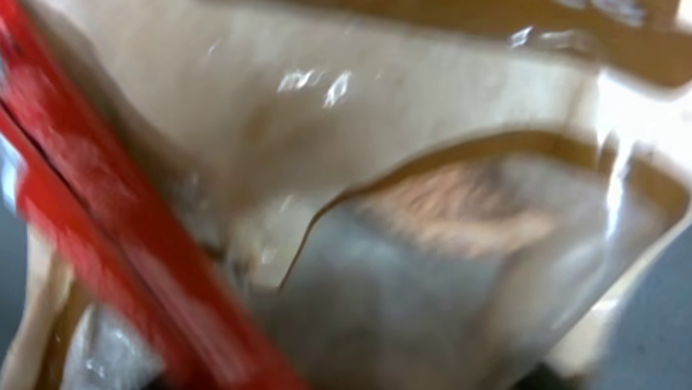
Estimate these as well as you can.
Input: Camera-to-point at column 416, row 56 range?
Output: 3.3 inches
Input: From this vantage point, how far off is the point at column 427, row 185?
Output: 3.2 inches
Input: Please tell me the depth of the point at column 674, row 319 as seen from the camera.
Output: 3.9 inches
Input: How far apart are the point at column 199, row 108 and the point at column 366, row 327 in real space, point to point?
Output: 1.9 inches
